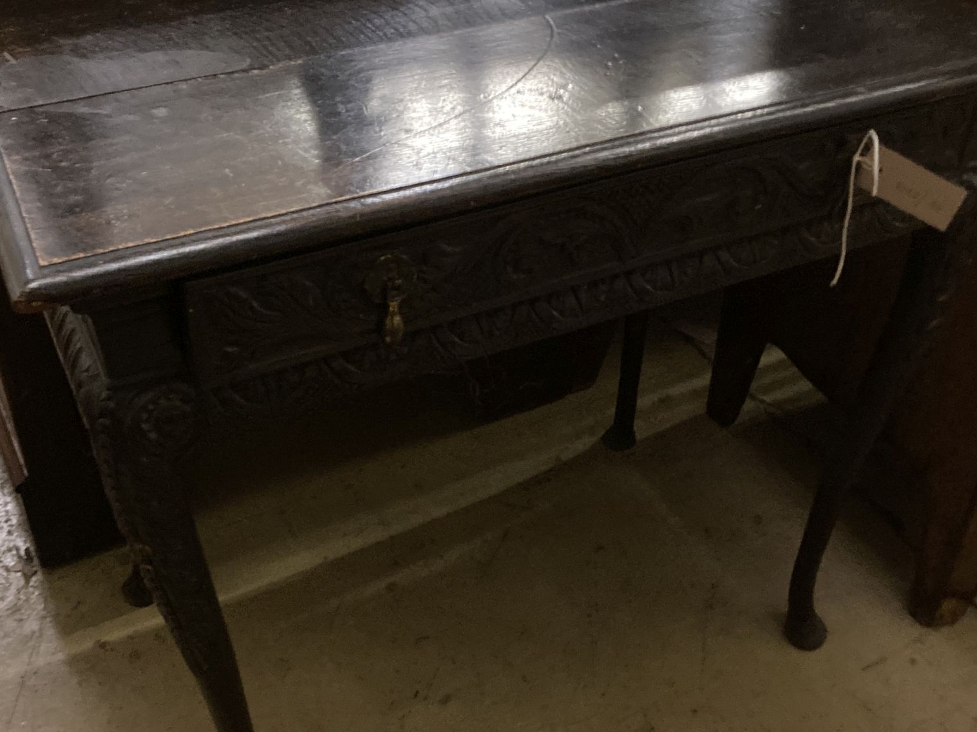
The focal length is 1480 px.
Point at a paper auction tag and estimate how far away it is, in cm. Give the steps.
Position in the image: (912, 188)
Edges: (860, 162), (956, 211)
Apparent size = sqrt((956 - 860)^2 + (211 - 162)^2) = 108 px
Physical size: about 8.4 cm
Distance from the camera = focal length * physical size / apparent size = 1480 * 8.4 / 108 = 115.1 cm
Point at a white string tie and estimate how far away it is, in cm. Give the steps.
Position in the image: (849, 189)
Edges: (831, 287), (874, 131)
Apparent size = sqrt((874 - 831)^2 + (287 - 131)^2) = 162 px
Physical size: about 12.4 cm
Distance from the camera = focal length * physical size / apparent size = 1480 * 12.4 / 162 = 113.3 cm
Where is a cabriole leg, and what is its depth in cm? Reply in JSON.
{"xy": [880, 396], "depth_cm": 137.1}
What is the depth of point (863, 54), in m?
1.164
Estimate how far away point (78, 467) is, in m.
1.571
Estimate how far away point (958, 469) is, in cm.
151.1
